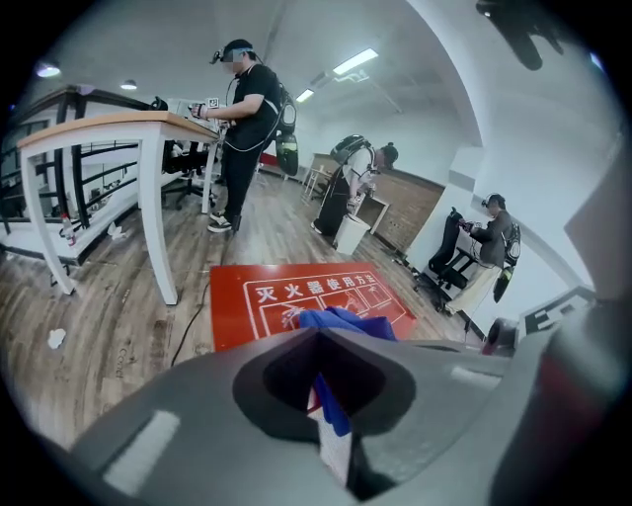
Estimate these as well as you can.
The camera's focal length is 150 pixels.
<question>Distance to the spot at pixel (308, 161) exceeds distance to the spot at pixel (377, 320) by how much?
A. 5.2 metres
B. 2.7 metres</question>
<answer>A</answer>
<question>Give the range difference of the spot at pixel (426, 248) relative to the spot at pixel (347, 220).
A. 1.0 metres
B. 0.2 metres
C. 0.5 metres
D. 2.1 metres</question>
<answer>C</answer>
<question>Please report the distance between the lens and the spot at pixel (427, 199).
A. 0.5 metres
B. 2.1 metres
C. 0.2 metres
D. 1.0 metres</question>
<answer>B</answer>
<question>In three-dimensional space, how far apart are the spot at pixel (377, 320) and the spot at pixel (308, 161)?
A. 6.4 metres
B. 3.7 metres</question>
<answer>A</answer>
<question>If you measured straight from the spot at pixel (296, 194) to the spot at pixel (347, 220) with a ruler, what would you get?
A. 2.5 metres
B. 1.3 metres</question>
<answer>A</answer>
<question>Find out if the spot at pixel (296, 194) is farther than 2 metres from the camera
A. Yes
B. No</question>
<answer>A</answer>
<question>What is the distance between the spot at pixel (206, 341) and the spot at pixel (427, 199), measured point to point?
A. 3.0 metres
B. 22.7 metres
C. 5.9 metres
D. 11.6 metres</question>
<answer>A</answer>
